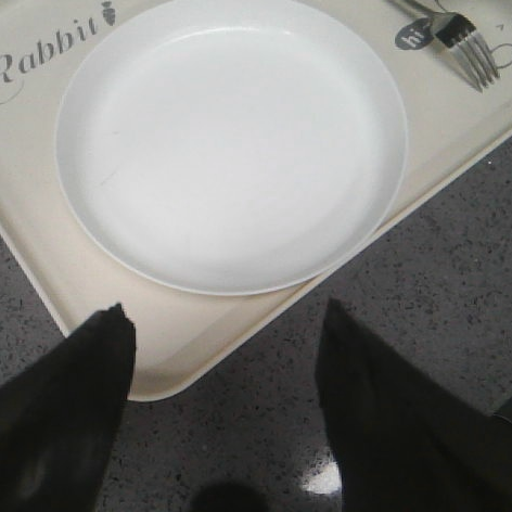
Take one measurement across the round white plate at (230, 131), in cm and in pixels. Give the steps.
Physical span ≈ 18.3 cm
Opposite edges: (56, 143), (406, 143)
Apparent span = 406 − 56 = 350 px
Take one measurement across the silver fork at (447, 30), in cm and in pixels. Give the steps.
Physical span ≈ 2.1 cm
Opposite edges: (439, 39), (464, 16)
Apparent span = √((464 − 439)² + (39 − 16)²) = 34 px
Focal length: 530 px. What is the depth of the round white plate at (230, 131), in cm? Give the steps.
Depth = focal length × physical span / apparent span = 530 × 18.3 / 350 = 27.7 cm
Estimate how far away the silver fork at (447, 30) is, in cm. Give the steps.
Depth = focal length × physical span / apparent span = 530 × 2.1 / 34 = 32.7 cm
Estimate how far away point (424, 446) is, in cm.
7.4
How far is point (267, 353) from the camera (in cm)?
25.2
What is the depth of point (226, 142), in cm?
29.6
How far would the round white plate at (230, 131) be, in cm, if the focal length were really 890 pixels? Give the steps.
Depth = focal length × physical span / apparent span = 890 × 18.3 / 350 = 46.5 cm
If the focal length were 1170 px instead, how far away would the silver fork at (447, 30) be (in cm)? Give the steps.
Depth = focal length × physical span / apparent span = 1170 × 2.1 / 34 = 72.3 cm
